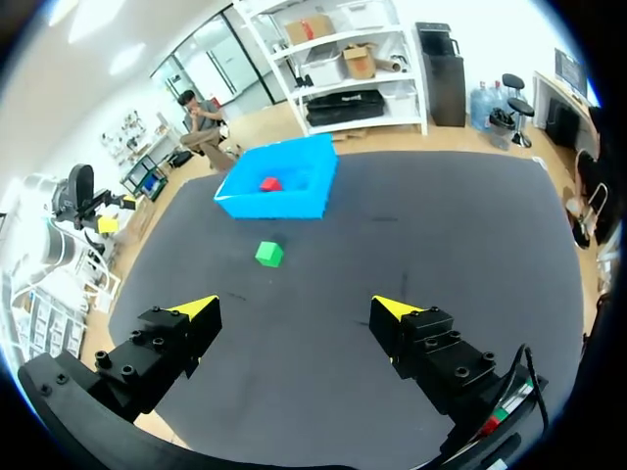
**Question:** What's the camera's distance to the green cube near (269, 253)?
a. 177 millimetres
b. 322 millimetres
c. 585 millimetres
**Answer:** b

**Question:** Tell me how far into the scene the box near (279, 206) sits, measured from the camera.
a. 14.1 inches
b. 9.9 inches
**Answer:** a

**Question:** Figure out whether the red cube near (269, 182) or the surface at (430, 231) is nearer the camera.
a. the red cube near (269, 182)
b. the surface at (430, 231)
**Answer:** b

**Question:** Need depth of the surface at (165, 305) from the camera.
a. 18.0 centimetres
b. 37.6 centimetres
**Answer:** b

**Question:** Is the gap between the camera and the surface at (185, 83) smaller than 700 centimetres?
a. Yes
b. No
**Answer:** a

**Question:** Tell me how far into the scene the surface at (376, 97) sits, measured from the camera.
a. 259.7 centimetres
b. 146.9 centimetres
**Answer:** b

